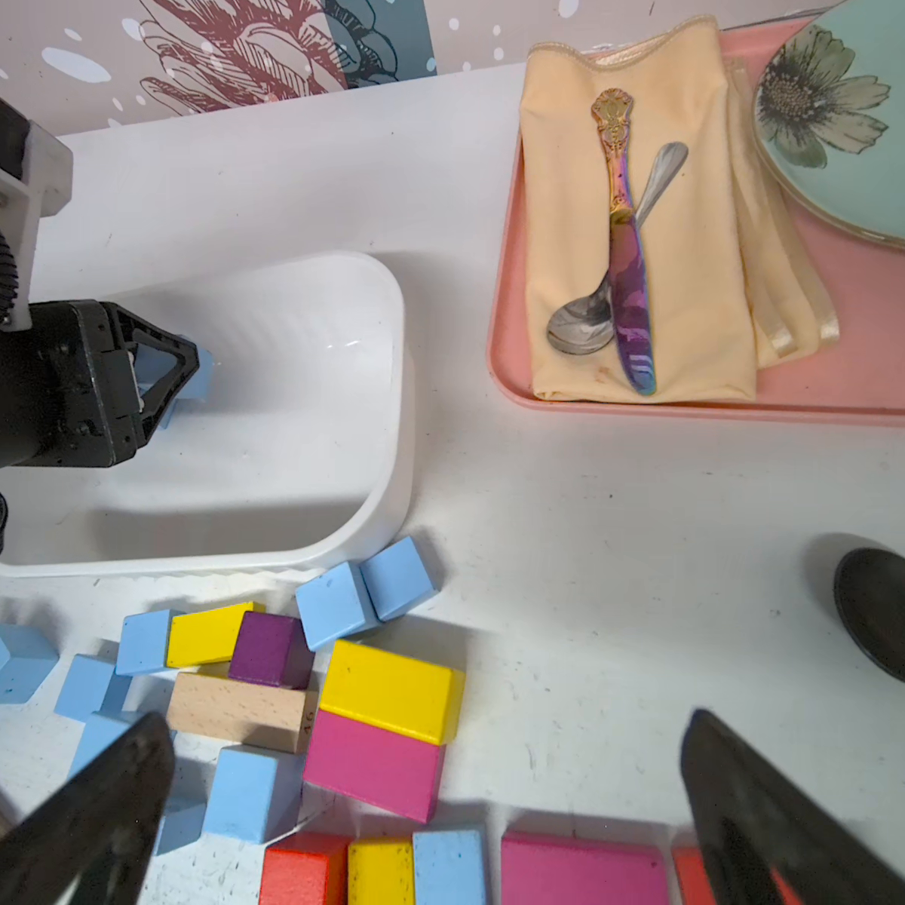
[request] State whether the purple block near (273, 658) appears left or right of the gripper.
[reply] left
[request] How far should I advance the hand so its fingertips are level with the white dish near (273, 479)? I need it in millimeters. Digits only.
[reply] 206
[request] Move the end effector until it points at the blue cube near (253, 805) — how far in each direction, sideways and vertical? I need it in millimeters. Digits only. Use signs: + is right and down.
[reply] (-75, 135)
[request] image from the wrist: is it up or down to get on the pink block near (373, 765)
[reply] down
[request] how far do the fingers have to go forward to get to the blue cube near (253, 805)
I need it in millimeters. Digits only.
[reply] 66
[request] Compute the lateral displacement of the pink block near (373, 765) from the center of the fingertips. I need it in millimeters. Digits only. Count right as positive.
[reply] -24
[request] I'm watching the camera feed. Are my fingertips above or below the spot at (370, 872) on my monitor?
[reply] above
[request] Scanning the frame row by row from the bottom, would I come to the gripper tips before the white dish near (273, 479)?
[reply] yes
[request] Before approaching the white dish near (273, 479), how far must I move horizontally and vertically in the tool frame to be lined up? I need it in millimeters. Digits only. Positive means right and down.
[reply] (-96, 66)
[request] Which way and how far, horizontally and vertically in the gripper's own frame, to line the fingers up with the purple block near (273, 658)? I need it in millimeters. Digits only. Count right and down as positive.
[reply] (-74, 101)
